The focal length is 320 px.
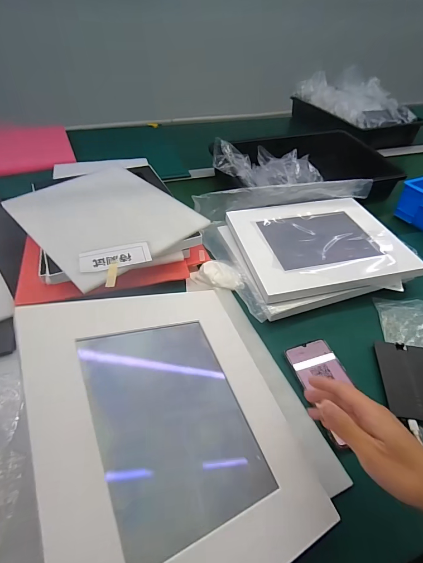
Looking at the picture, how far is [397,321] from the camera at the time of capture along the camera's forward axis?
0.528 meters

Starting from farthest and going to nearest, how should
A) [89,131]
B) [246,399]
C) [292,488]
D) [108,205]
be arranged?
[89,131] → [108,205] → [246,399] → [292,488]

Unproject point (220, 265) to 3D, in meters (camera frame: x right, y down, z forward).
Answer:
(0.017, -0.031, 0.586)

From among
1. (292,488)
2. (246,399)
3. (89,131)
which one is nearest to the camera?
(292,488)

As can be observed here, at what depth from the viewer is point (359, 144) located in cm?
85.6

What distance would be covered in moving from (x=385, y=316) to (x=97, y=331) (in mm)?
454

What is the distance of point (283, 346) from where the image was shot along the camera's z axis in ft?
1.606

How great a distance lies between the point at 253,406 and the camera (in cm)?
37.3

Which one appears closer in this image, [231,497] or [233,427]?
[231,497]

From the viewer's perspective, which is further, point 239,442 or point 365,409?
point 239,442

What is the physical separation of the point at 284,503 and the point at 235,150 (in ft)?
2.185

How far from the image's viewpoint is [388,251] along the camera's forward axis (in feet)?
1.922

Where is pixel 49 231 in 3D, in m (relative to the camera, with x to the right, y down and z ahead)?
(-0.274, -0.086, 0.550)

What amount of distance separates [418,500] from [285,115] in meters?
1.395

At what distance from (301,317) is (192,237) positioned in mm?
231

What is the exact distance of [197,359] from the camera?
39.0 centimetres

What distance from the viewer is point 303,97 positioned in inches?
46.00

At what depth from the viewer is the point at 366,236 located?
60.9 cm

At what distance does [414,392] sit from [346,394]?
0.189 meters

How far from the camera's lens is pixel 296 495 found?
1.060ft

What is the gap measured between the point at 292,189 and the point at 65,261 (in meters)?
0.468

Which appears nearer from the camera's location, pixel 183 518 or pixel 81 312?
pixel 183 518

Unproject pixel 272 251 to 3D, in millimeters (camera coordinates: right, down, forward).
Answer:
(112, -56, 579)
